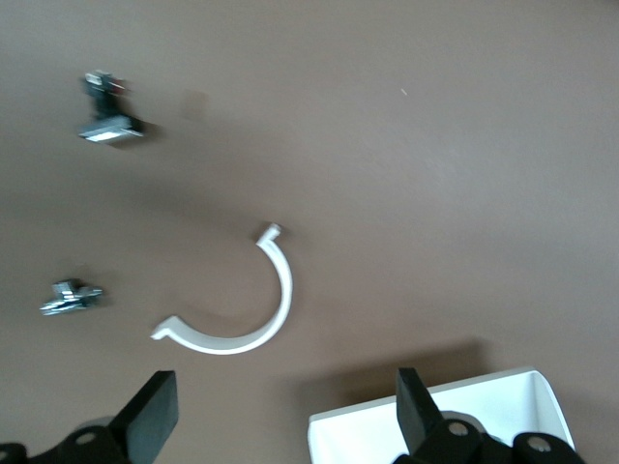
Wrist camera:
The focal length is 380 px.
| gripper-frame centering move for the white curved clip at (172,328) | Left 15.3 centimeters and down 6.8 centimeters. |
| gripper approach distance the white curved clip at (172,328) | 26.5 centimeters. |
